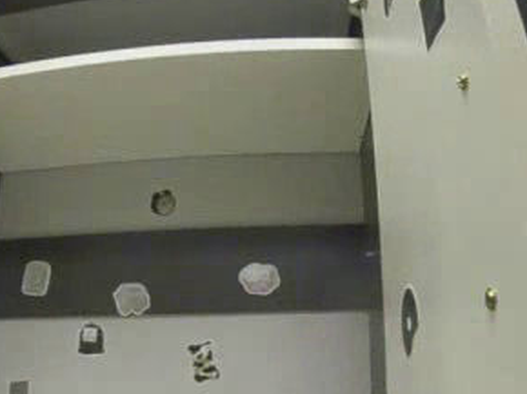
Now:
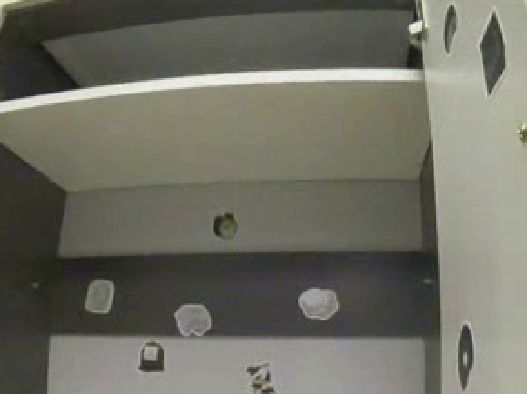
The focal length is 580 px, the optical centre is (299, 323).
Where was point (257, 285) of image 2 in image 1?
[196, 262]
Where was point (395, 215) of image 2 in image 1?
[335, 188]
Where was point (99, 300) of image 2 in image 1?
[35, 282]
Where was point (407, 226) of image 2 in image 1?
[348, 198]
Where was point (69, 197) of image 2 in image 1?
[4, 177]
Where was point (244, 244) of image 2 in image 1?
[182, 220]
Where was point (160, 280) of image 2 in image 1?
[98, 260]
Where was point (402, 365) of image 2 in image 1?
[347, 340]
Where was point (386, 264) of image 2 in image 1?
[327, 237]
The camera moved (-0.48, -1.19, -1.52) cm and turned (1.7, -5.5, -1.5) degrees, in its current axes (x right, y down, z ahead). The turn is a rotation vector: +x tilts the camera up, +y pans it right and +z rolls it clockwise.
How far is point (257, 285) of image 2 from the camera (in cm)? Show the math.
Same point in image 1: (196, 262)
Lens distortion: too large to triangulate
Depth by eye ≈ 77.4 cm
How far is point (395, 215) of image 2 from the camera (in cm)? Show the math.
Same point in image 1: (335, 188)
Lens distortion: too large to triangulate
Depth by eye ≈ 77.0 cm
